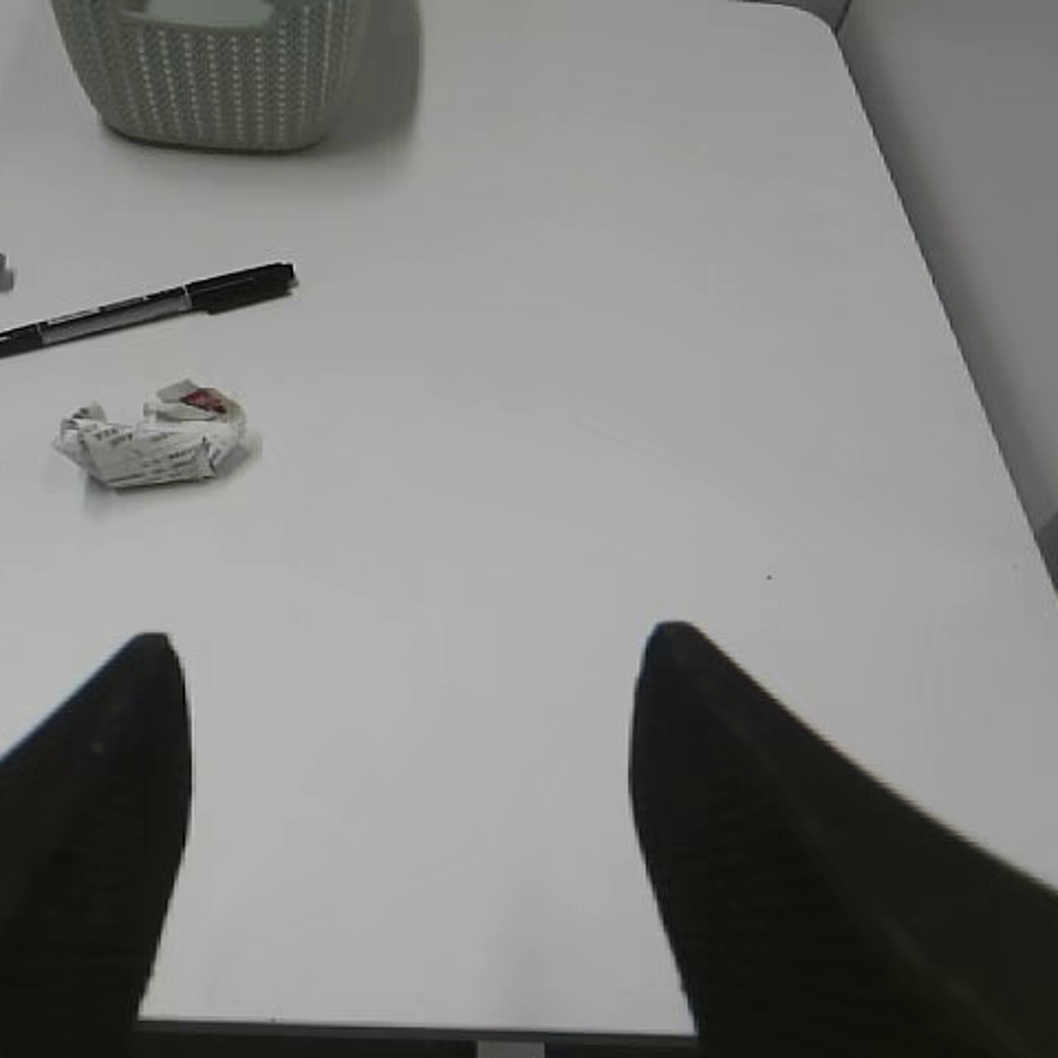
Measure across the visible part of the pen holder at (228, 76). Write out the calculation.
Actual size: about 12.7 cm
Opposite edges: (78, 76), (353, 76)
Size in the image = 353 - 78 = 275 px
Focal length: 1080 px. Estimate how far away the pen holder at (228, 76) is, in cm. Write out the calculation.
Distance = focal length * actual size / size in the image = 1080 * 12.7 / 275 = 49.9 cm
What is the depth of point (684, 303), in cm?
50.0
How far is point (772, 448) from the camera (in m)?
0.450
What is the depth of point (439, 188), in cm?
53.6
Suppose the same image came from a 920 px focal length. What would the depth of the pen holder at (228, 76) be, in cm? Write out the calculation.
Distance = focal length * actual size / size in the image = 920 * 12.7 / 275 = 42.5 cm
